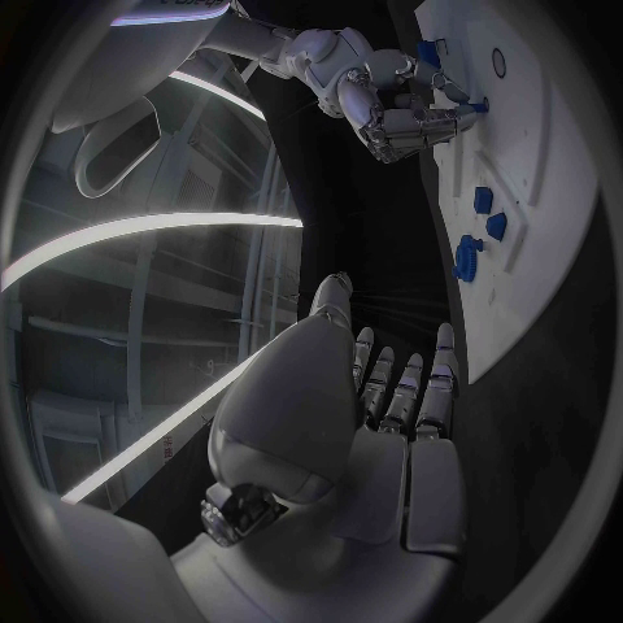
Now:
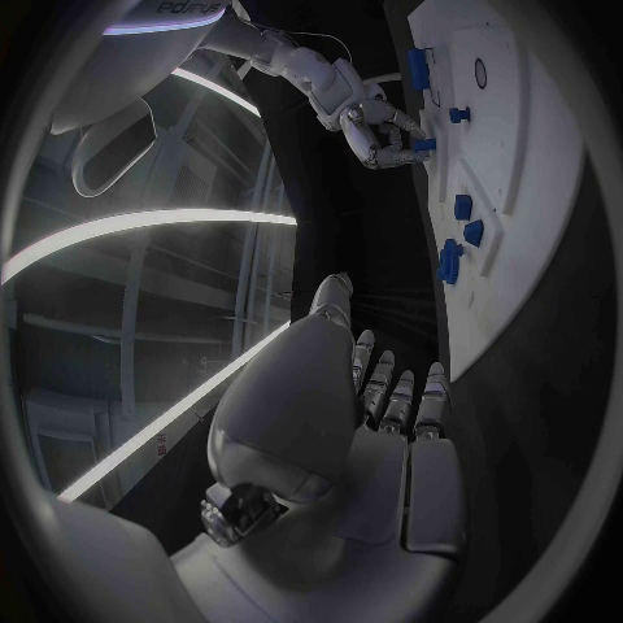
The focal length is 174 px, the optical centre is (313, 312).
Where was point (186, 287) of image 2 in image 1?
[192, 290]
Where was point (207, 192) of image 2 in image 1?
[212, 196]
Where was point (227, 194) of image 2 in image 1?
[233, 197]
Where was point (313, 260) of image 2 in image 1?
[320, 262]
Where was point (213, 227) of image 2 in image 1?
[219, 231]
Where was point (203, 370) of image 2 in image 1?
[209, 373]
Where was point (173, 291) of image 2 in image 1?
[179, 294]
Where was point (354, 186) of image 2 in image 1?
[361, 186]
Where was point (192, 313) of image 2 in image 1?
[199, 316]
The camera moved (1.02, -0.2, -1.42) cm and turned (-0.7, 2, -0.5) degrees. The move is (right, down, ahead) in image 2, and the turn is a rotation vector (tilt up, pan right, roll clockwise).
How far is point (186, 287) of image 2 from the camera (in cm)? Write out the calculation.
Same point in image 1: (192, 290)
Lens distortion: too large to triangulate
Depth by eye: about 178.7 cm
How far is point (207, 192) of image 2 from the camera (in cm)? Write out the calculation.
Same point in image 1: (212, 196)
Lens distortion: too large to triangulate
Depth by eye: about 198.5 cm
